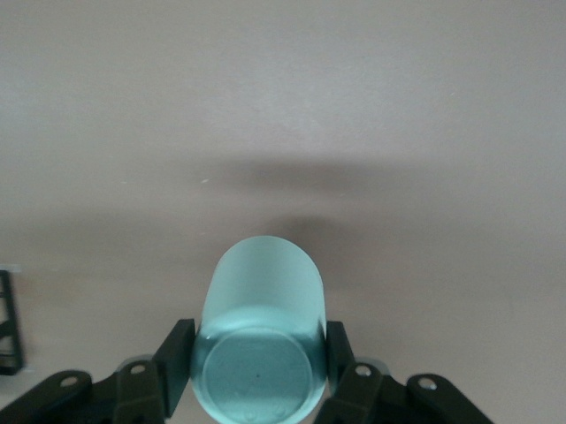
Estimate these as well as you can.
range to the spot at (409, 351) - 383 millimeters
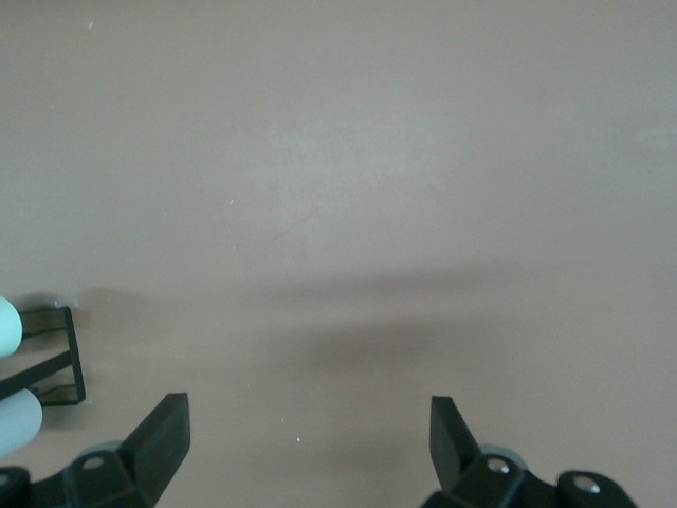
range to the spot at (467, 290) - 520 millimeters
